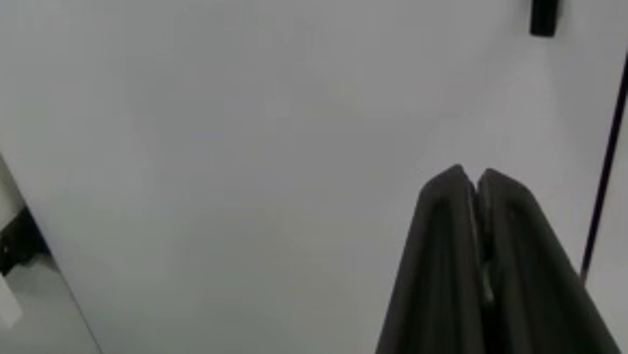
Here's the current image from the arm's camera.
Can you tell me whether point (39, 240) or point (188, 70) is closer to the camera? point (188, 70)
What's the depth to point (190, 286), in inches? 21.2
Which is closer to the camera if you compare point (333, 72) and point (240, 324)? point (333, 72)
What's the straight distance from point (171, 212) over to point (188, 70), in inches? 4.8
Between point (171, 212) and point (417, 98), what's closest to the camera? point (417, 98)
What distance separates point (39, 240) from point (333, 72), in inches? 12.2
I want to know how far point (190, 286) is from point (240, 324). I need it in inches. 1.9
